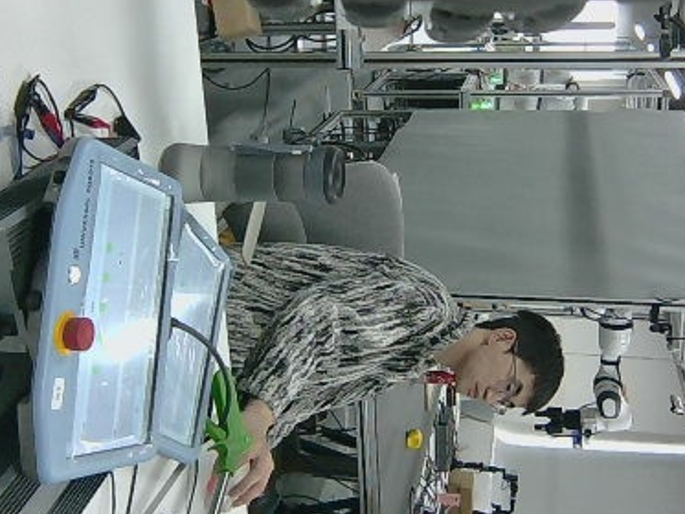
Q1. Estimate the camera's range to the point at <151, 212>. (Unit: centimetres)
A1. 88

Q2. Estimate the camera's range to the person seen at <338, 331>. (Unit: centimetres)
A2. 150

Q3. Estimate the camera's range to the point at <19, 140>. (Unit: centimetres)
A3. 79

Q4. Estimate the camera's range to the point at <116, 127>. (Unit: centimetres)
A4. 95

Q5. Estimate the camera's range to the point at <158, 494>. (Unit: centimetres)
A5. 112

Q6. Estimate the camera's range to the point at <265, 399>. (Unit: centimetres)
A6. 140

